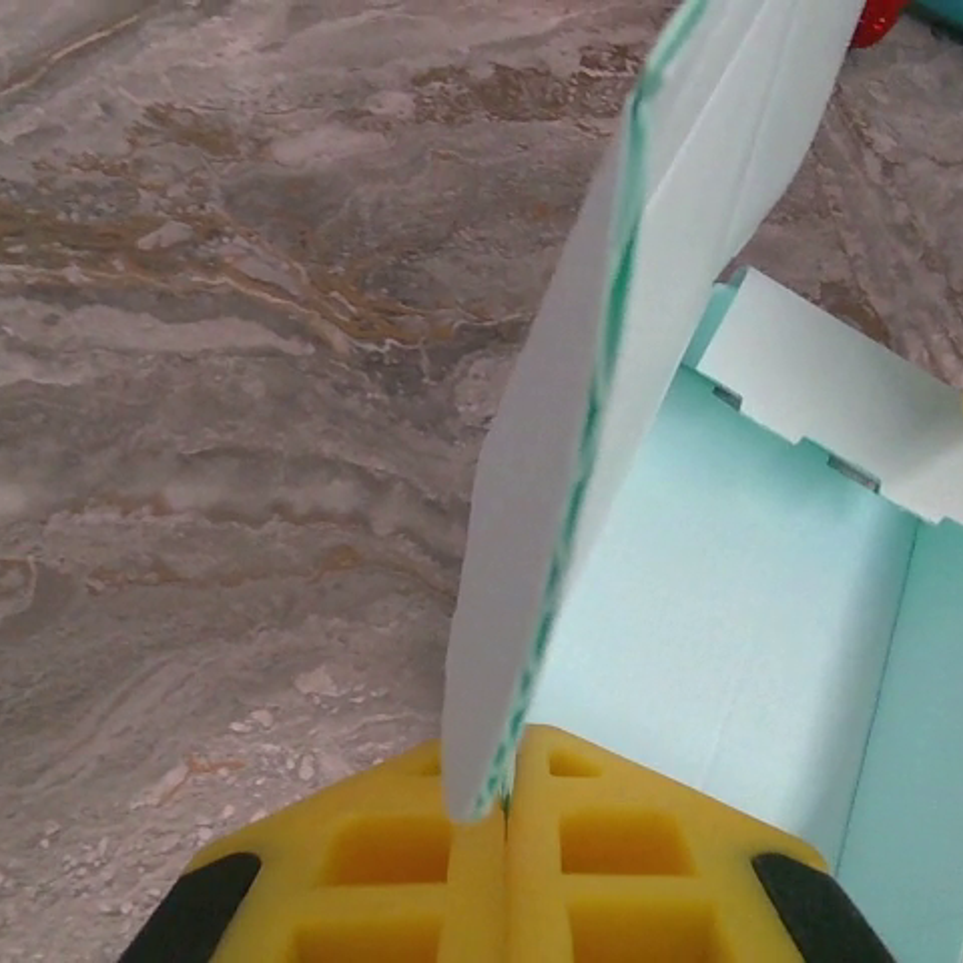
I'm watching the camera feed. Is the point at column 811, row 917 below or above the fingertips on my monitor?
below
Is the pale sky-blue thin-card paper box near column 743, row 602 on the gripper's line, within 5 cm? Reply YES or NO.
NO
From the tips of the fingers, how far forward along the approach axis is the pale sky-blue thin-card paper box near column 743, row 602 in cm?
12.1
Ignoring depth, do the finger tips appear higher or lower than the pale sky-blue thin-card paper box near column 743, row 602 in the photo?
lower
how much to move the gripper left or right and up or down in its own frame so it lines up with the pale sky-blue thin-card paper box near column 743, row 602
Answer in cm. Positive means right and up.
7.0, -5.7
